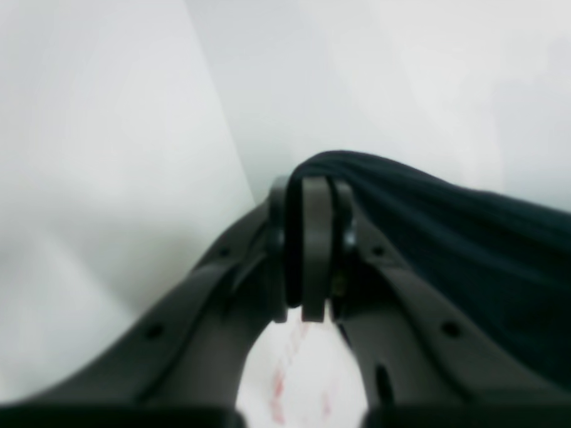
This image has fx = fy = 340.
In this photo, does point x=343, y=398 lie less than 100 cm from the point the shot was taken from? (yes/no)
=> yes
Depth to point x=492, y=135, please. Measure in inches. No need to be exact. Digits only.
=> 21
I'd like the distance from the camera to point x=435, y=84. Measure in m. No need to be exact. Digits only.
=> 0.51
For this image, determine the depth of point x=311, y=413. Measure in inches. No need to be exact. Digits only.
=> 19
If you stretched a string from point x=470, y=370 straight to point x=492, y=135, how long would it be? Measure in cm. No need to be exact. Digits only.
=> 59
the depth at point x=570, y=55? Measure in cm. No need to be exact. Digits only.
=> 44
